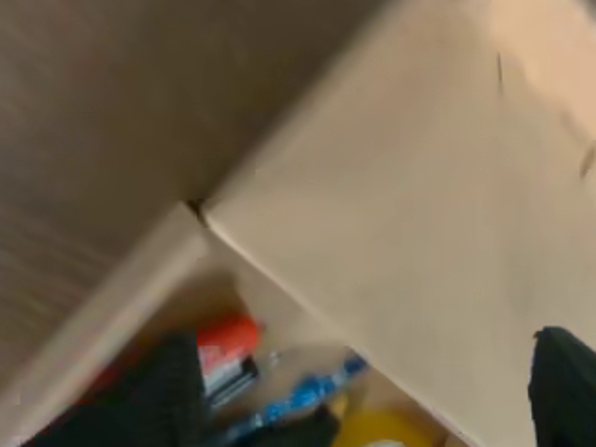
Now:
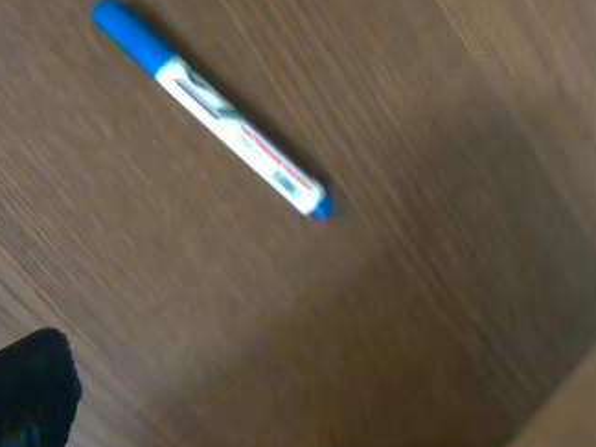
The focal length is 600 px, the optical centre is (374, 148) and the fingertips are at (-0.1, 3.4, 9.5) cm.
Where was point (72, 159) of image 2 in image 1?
out of view
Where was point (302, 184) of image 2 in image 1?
out of view
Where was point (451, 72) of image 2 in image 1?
out of view
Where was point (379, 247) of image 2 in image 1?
out of view
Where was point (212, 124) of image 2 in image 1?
out of view
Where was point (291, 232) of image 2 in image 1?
out of view
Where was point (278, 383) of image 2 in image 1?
[106, 128]
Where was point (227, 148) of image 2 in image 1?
out of view
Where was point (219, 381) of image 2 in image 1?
[35, 139]
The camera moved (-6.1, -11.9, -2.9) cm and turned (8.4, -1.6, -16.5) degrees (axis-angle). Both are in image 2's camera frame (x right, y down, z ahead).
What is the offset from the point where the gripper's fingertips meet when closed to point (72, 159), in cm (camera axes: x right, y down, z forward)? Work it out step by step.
Same point in image 1: out of view, so can't triangulate
Depth ≈ 26.7 cm
Right of the camera ≈ -13.6 cm
Down from the camera ≈ 0.5 cm
Offset = (right, down, depth) - fingertips = (-13.6, 0.5, 26.7) - (-0.1, 3.4, 9.5) = (-13.5, -2.9, 17.2) cm
Between the fingers? no
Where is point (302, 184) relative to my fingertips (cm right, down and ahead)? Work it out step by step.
Same point in image 1: out of view, so can't triangulate
Depth ≈ 28.7 cm
Right of the camera = (x - centre x) × depth / focal length = (302 - 374) × 28.7 / 600 = -3.4 cm
Down from the camera = (y - centre y) × depth / focal length = (184 - 148) × 28.7 / 600 = 1.7 cm
Offset = (right, down, depth) - fingertips = (-3.4, 1.7, 28.7) - (-0.1, 3.4, 9.5) = (-3.3, -1.7, 19.2) cm
Between the fingers? no
